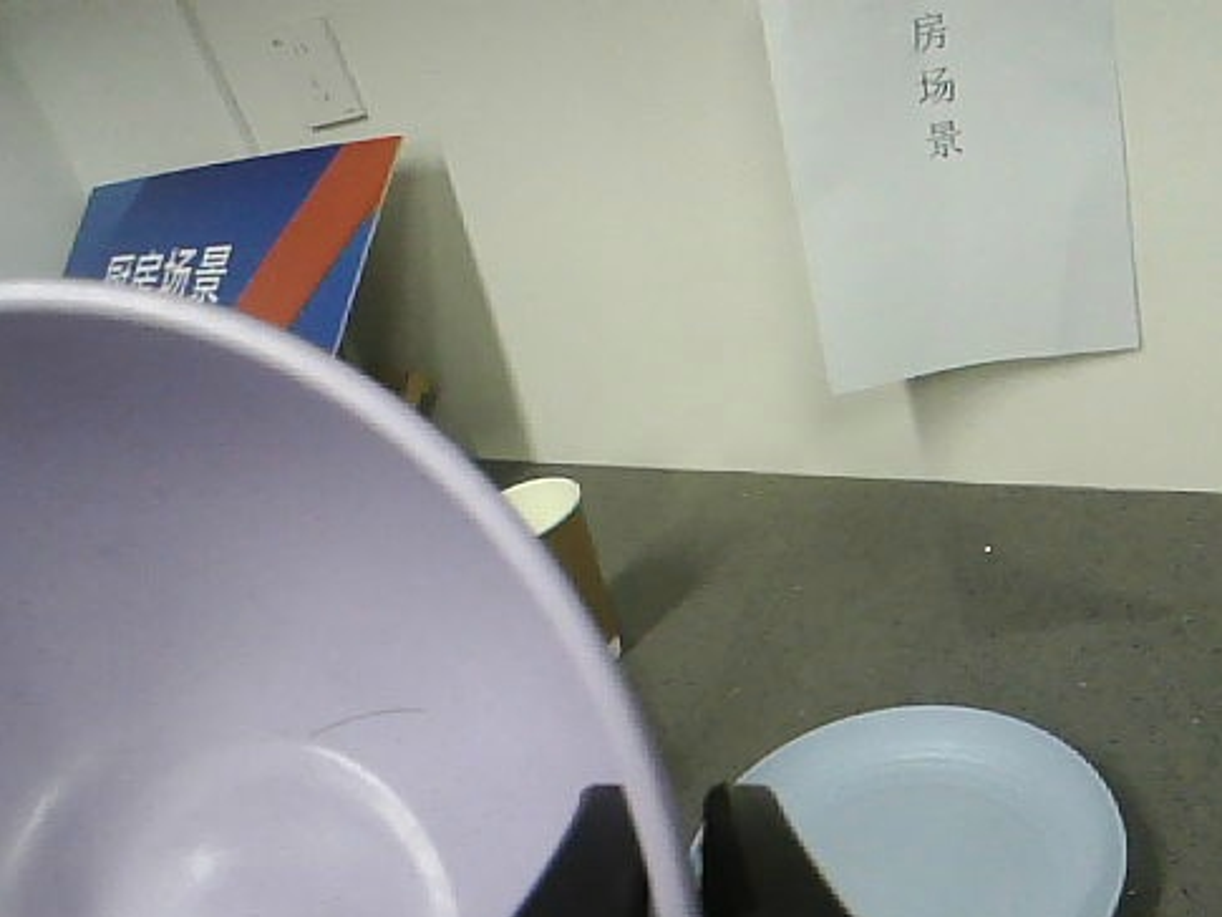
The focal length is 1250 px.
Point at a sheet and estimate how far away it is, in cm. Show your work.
Location: (948, 187)
Edges: (796, 198), (1124, 148)
Apparent size = √((1124 − 796)² + (198 − 148)²) = 332 px
Actual size ≈ 20.2 cm
Depth = focal length × actual size / apparent size = 1250 × 20.2 / 332 = 76.1 cm
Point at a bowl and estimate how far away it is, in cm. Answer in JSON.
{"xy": [205, 835], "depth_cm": 17.2}
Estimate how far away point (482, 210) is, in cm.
109.6
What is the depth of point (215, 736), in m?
0.173
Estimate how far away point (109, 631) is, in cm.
16.7
